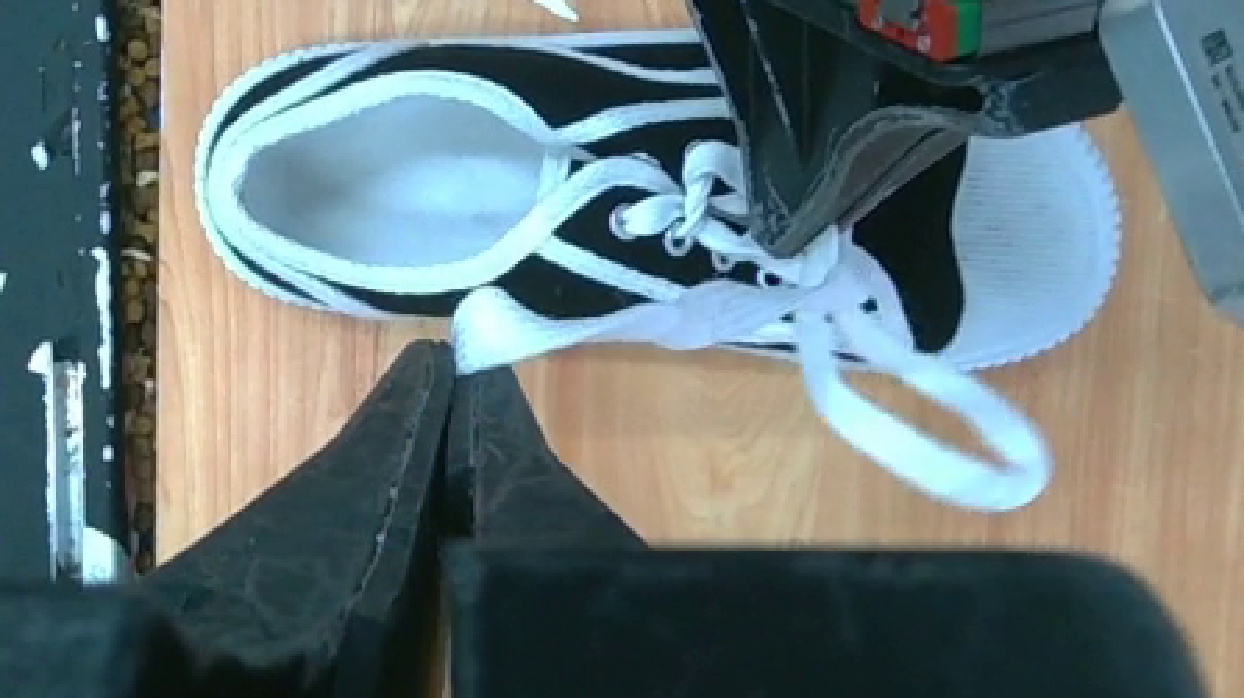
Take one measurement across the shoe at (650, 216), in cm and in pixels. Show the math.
Physical size ≈ 23.2 cm
Opposite edges: (219, 100), (1076, 332)
Apparent size = √((1076 - 219)² + (332 - 100)²) = 888 px
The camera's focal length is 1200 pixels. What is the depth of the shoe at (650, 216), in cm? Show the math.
Distance from the camera = focal length × physical size / apparent size = 1200 × 23.2 / 888 = 31.4 cm
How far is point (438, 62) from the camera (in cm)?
29.1
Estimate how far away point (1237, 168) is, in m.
0.122
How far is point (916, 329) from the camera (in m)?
0.309
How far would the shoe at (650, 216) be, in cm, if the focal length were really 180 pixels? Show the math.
Distance from the camera = focal length × physical size / apparent size = 180 × 23.2 / 888 = 4.7 cm
